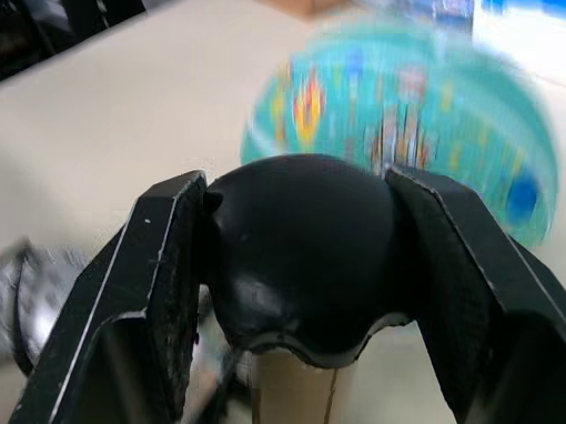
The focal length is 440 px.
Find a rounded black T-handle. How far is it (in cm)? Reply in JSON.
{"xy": [307, 274], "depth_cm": 7.0}
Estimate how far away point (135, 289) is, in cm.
6.0
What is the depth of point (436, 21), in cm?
57.3
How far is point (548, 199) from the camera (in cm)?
22.5
